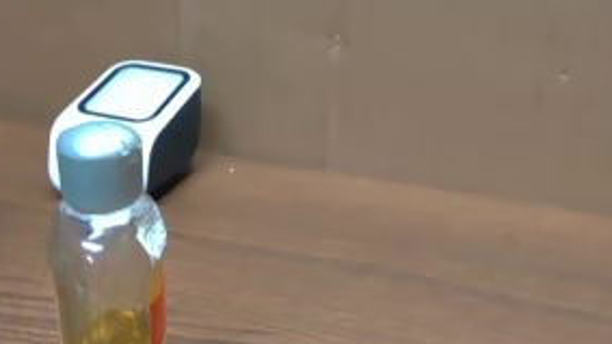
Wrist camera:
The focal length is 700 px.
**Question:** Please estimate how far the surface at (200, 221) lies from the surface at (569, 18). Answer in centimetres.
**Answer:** Approx. 33.2 cm

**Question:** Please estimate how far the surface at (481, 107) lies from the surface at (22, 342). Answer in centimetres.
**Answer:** Approx. 39.9 cm

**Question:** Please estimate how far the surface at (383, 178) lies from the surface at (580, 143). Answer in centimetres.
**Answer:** Approx. 17.2 cm

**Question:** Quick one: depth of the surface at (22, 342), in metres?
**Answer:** Approx. 0.403 m

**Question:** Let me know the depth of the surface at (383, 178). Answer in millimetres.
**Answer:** Approx. 645 mm

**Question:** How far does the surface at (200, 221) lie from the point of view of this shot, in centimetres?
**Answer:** Approx. 55.0 cm

